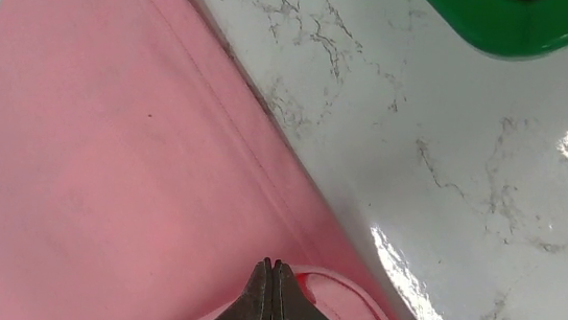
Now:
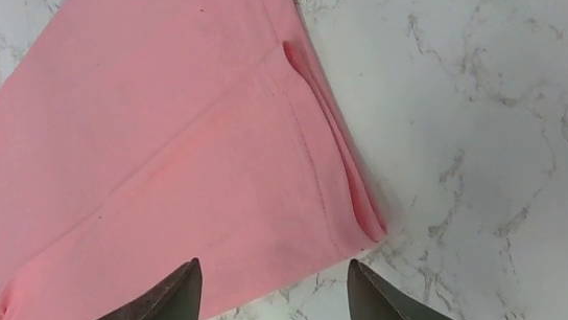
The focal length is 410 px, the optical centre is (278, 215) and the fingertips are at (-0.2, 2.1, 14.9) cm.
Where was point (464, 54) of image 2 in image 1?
[491, 191]
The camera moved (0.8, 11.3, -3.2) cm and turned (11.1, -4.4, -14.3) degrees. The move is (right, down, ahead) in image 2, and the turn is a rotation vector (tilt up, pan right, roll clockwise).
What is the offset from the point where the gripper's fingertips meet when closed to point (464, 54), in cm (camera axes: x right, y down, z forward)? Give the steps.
Same point in image 1: (491, 191)
Lens distortion: small
Without the rotation = (491, 191) rotated by (-11.1, 4.4, 14.3) degrees = (527, 332)
Parallax in y = 332 - 54 = 278 px
Pixels from centre = 332 - 215 = 117 px
Depth = (focal length * move down - pixels from centre * move ahead) / parallax = (410 * 11.3 - 117 * (-3.2)) / 278 = (4633 - (-374.4)) / 278 = 5007.4 / 278 = 18.0 cm
Right of the camera = (x - centre x) * depth / focal length = (464 - 278) * 18.0 / 410 = 8.2 cm
Down from the camera = (y - centre y) * depth / focal length = (54 - 215) * 18.0 / 410 = -7.1 cm
From the fingertips = (right, down, depth) - fingertips = (8.2, -7.1, 18.0) - (-0.2, 2.1, 14.9) = (8.4, -9.2, 3.1) cm
Between the fingers? no
